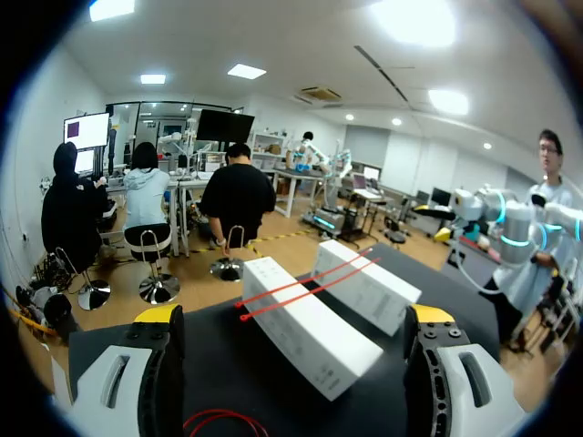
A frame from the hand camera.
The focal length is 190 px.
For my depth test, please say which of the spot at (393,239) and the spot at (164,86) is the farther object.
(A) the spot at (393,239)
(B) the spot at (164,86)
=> (B)
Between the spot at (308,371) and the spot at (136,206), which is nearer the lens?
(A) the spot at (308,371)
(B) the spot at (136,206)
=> (A)
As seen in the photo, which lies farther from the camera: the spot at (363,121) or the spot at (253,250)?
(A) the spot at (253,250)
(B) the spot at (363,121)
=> (B)
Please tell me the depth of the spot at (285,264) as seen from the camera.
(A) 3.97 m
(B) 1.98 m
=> (B)
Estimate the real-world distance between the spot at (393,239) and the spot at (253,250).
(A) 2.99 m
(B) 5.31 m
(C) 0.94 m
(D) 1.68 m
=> (D)
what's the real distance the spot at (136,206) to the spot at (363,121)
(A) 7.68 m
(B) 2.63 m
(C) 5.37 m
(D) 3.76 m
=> (C)
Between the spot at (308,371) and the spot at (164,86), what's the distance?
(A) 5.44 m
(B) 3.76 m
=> (A)
